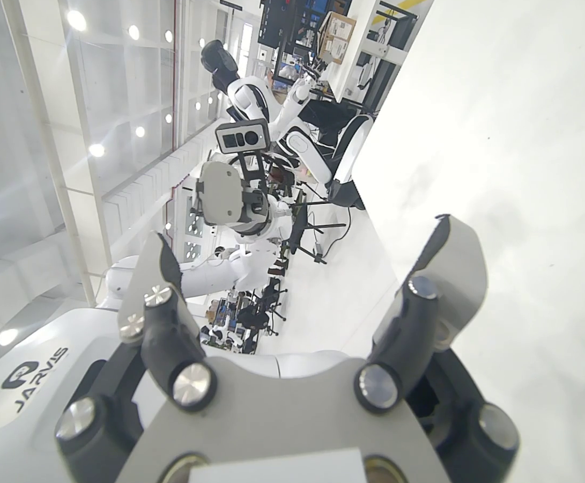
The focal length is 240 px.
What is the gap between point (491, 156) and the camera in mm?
220

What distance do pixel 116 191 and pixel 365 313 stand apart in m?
4.512

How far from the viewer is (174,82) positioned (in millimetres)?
4439

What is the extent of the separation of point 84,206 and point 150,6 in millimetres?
3269

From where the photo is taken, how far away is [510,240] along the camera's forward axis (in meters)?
0.194

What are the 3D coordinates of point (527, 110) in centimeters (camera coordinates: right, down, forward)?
(21.0, -11.6, 18.9)

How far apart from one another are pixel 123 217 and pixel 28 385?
4782 millimetres

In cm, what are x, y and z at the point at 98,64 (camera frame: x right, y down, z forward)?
(-265.0, -245.0, 318.5)

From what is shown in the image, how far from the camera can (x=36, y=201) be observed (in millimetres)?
3385

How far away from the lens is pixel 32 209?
11.146 ft

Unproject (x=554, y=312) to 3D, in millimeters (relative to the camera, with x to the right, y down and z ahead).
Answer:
(180, 47, 160)

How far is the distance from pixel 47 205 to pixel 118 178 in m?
0.980

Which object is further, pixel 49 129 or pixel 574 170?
pixel 49 129

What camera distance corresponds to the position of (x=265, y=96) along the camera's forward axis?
1.288 meters

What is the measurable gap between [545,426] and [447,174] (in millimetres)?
235

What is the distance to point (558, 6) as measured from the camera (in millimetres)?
169

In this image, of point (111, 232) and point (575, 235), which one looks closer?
point (575, 235)

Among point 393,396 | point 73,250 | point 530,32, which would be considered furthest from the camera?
point 73,250

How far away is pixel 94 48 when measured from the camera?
304.3 centimetres

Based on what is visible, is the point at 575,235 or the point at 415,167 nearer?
the point at 575,235

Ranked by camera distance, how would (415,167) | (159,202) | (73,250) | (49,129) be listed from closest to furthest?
(415,167) < (49,129) < (73,250) < (159,202)

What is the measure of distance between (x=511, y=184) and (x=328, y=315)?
223.5 centimetres

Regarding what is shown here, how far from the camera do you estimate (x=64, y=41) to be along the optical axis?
96.47 inches
